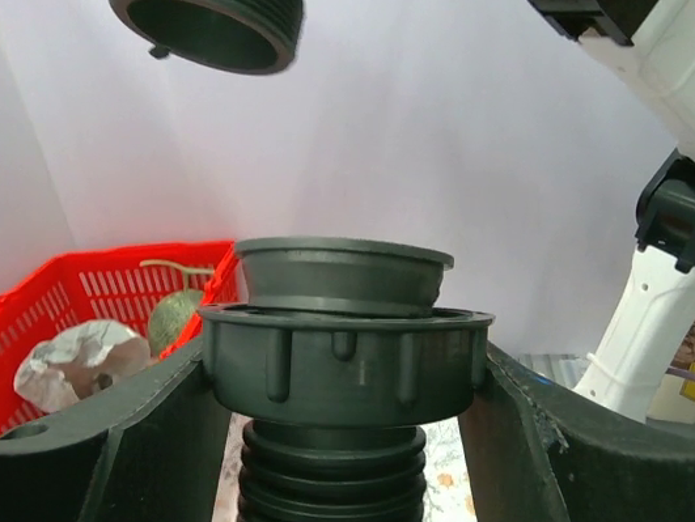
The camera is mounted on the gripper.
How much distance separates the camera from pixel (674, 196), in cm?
43.3
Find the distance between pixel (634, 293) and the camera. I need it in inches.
18.6
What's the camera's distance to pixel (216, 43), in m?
0.176
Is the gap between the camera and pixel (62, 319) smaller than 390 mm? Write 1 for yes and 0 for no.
0
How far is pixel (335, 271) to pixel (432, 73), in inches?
24.7
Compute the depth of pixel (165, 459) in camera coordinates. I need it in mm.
90
